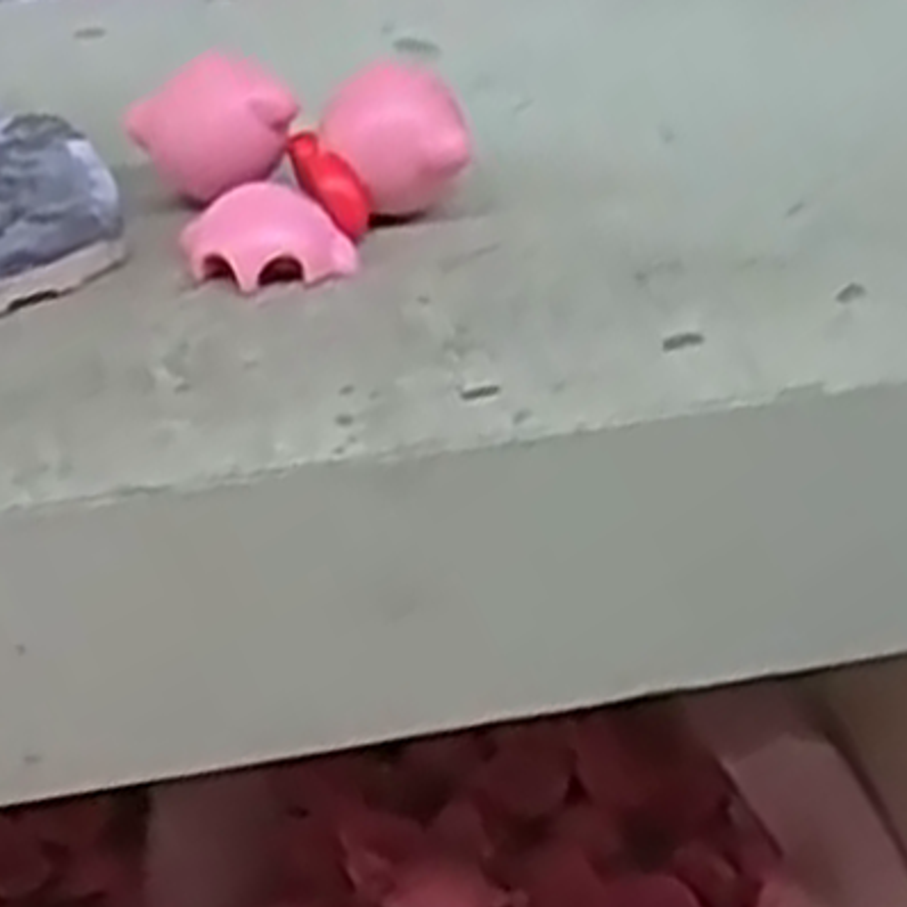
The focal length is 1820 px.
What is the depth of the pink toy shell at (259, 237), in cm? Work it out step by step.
Edge pixels: (188, 266), (353, 241)
Actual span ≈ 3.2 cm
Apparent span = √((353 − 188)² + (266 − 241)²) = 167 px
Depth = focal length × actual span / apparent span = 1820 × 3.2 / 167 = 34.9 cm
